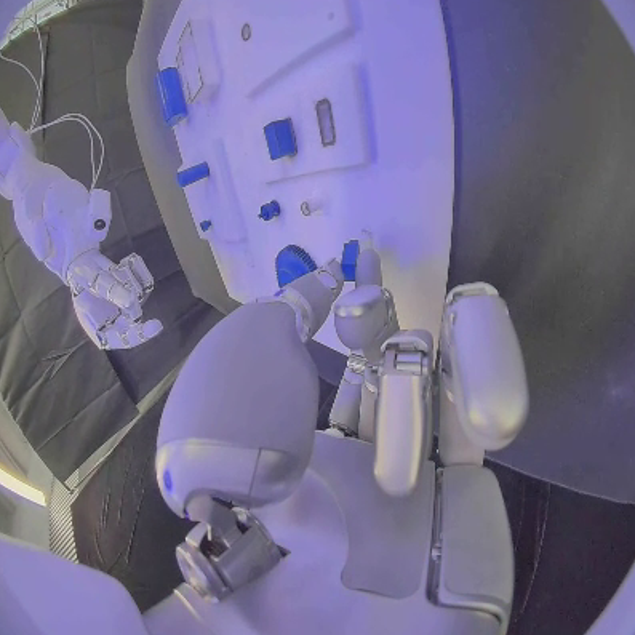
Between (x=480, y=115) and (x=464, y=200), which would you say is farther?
(x=464, y=200)

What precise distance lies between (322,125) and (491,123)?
10.1cm

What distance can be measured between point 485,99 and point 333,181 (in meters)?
0.107

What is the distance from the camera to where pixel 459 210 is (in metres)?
0.105

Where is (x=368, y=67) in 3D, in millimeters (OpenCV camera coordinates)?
(29, -113, 90)

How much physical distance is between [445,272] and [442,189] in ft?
0.144

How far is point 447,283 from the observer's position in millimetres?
131

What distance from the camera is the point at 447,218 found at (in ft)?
0.360

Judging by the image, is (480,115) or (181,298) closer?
(480,115)

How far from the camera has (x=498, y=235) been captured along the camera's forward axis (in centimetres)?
9.7

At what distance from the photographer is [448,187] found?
0.331 ft

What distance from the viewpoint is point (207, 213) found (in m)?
0.281

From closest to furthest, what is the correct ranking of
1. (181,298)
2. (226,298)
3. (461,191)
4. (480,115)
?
(480,115) → (461,191) → (226,298) → (181,298)

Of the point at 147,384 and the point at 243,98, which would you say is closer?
the point at 243,98

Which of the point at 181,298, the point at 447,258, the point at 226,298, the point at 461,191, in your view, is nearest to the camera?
the point at 461,191

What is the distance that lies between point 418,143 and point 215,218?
0.267 meters

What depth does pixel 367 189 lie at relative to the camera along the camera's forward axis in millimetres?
134

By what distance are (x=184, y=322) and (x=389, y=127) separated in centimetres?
145.3

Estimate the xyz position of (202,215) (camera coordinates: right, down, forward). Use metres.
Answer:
(-0.178, -0.126, 0.295)

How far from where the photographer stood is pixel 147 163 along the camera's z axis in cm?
45.3

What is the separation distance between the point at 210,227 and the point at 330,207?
22.3 cm

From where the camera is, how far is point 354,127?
0.363 ft

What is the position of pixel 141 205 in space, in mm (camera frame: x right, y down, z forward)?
(-848, -423, 792)
